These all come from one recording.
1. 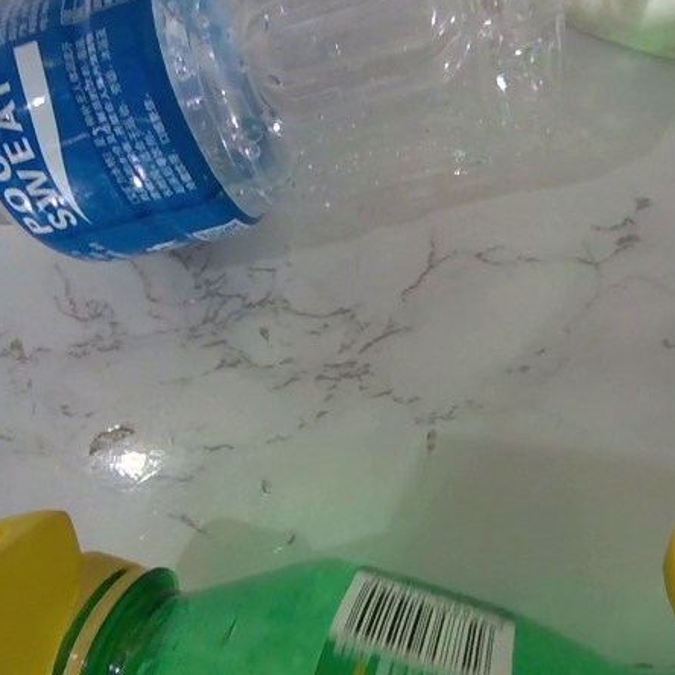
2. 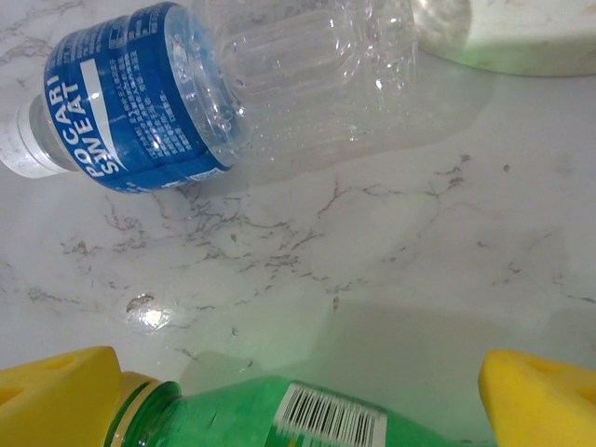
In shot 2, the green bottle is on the left.
